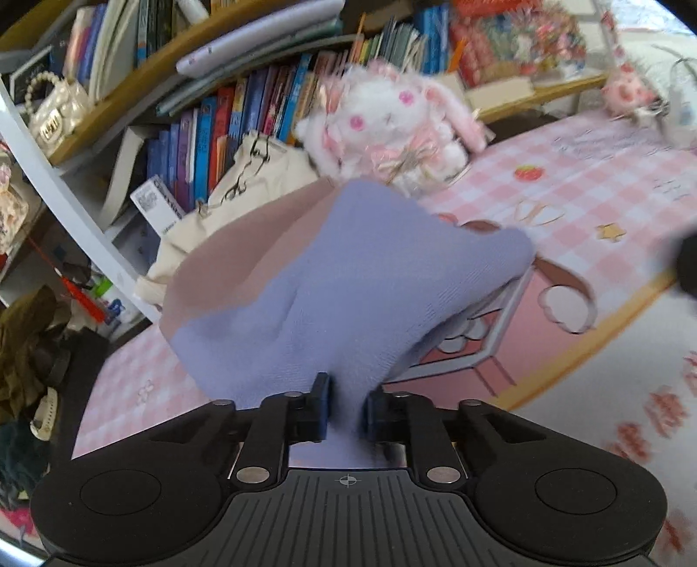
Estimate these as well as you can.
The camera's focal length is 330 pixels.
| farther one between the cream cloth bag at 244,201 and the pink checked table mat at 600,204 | cream cloth bag |
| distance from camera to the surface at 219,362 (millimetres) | 193 |
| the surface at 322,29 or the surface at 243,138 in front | surface at 322,29 |
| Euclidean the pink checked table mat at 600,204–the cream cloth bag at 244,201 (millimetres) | 415 |
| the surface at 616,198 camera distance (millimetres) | 226 |
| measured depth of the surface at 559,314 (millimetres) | 189 |
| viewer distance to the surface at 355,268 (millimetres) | 195 |
